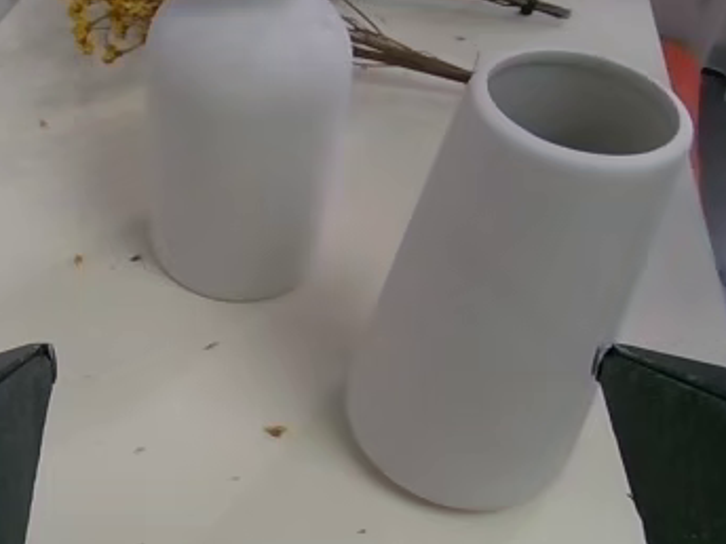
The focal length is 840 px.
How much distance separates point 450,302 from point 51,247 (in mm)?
181

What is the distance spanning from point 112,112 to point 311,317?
0.530 feet

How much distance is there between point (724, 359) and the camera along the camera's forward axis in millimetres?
332

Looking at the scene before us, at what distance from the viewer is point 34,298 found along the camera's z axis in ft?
1.00

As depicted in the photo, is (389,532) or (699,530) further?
(389,532)

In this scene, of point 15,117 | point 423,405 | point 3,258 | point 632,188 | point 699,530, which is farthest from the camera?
point 15,117

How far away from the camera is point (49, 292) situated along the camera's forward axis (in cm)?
31.0

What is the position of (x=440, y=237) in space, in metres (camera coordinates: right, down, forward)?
(0.020, -0.009, 0.225)

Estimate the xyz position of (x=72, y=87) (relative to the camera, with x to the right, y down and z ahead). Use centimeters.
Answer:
(-14.8, -9.5, 41.2)

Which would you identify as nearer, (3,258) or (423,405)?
(423,405)

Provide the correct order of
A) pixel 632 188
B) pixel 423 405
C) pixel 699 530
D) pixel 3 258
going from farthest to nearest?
pixel 3 258 > pixel 423 405 > pixel 632 188 > pixel 699 530

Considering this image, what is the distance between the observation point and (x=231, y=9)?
0.26 metres

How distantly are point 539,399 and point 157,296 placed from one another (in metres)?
0.15

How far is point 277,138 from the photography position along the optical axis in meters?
0.28

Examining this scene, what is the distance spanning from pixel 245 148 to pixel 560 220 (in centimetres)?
11.5

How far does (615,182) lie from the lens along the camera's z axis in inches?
7.90

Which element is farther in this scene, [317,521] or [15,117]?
[15,117]

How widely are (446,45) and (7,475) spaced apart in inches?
17.46

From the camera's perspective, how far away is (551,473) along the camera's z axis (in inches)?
10.75

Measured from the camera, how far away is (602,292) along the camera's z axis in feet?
0.73

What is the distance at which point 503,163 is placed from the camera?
8.01 inches

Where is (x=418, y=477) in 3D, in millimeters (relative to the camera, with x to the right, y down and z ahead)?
(17, 65, 263)

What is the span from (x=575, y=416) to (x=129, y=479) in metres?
0.14
